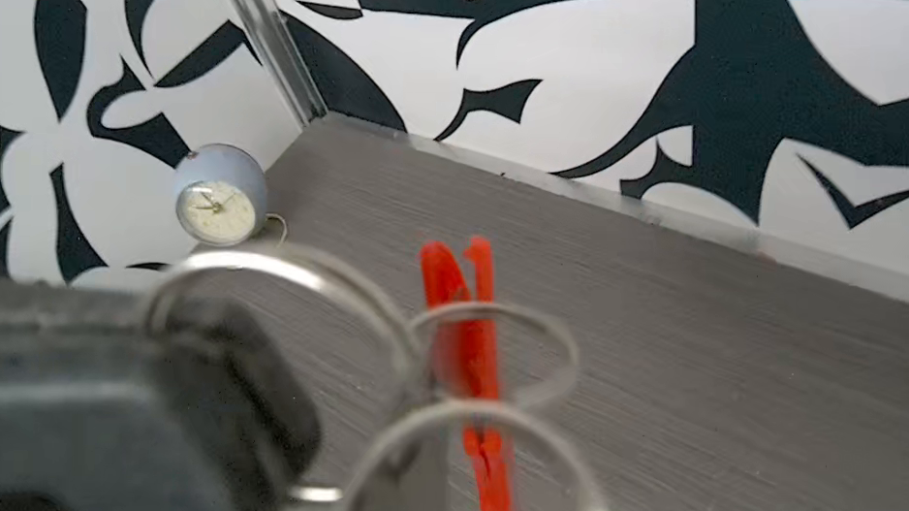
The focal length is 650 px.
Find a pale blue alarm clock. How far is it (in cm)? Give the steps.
Location: (217, 176)
Endpoints: (175, 196), (266, 193)
Size in pixels = sqrt((266 - 175)^2 + (196 - 193)^2) = 91 px
Actual size ≈ 8.0 cm
Depth = focal length * actual size / size in pixels = 650 * 8.0 / 91 = 57.1 cm
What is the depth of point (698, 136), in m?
0.492
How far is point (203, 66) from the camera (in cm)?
71.0
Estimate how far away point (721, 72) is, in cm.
44.6
